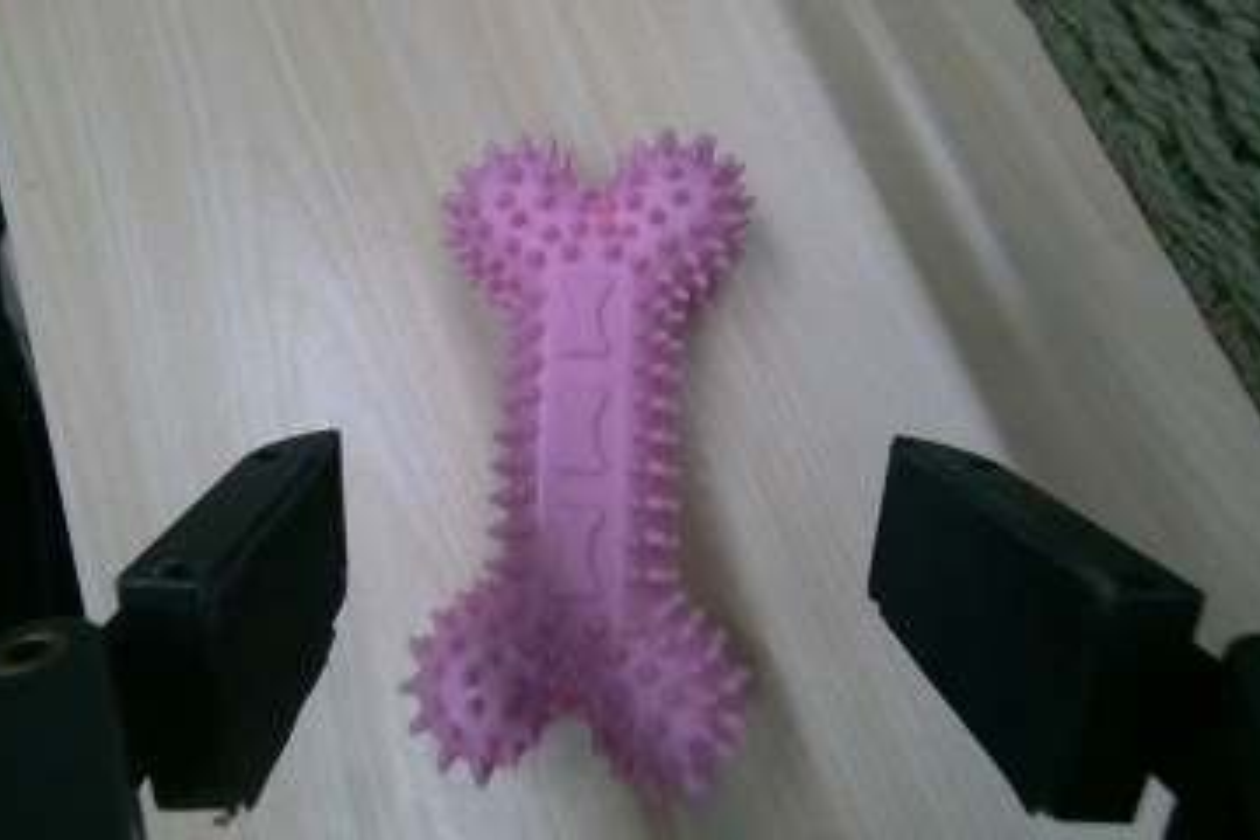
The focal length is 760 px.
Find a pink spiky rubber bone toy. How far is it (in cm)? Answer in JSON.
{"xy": [575, 638], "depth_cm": 12.4}
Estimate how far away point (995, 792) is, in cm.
13.5
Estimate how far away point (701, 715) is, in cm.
12.0
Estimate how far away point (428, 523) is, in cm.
16.1
